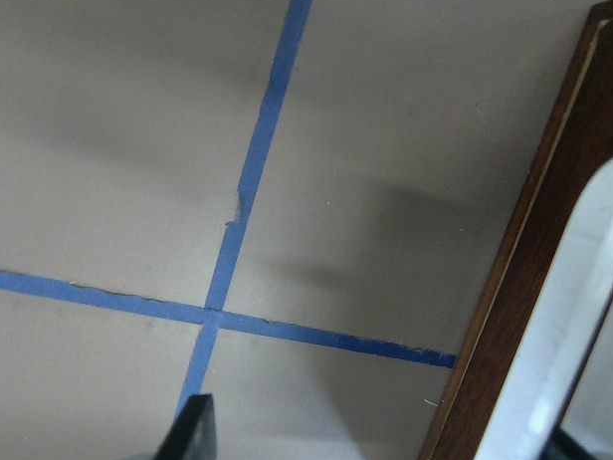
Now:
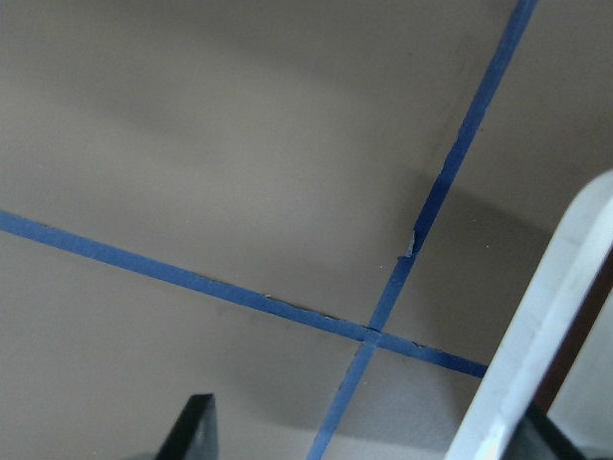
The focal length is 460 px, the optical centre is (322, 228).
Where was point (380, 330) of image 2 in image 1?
[220, 309]
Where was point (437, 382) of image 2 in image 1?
[299, 361]
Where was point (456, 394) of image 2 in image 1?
[324, 372]
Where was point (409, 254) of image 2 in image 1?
[237, 219]
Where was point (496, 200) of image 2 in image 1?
[329, 149]
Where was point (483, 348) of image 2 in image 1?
[345, 318]
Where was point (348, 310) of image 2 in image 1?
[177, 290]
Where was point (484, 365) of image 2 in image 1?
[349, 335]
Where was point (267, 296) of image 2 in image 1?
[72, 283]
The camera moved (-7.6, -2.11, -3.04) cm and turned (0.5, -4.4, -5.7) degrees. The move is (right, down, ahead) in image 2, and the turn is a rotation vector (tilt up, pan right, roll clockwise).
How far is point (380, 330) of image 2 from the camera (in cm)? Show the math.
Match in image 1: (220, 309)
Lens distortion: small
Without the rotation = (220, 309) rotated by (-0.5, 4.4, 5.7) degrees = (249, 303)
Shift in x = 249 − 380 = -131 px
Pixels from centre = 249 − 322 = -73 px
Depth = (focal length × move right − pixels from centre × move ahead) / shift = (460 × (-7.6) − (-73) × (-3.04)) / (-131) = (-3496 − 221.92) / (-131) = -3717.92 / (-131) = 28.4 cm
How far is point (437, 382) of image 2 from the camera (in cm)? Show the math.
Match in image 1: (299, 361)
Lens distortion: small
Without the rotation = (299, 361) rotated by (-0.5, 4.4, 5.7) degrees = (321, 364)
Shift in x = 321 − 437 = -116 px
Pixels from centre = 321 − 322 = -1 px
Depth = (focal length × move right − pixels from centre × move ahead) / shift = (460 × (-7.6) − (-1) × (-3.04)) / (-116) = (-3496 − 3.04) / (-116) = -3499.04 / (-116) = 30.2 cm
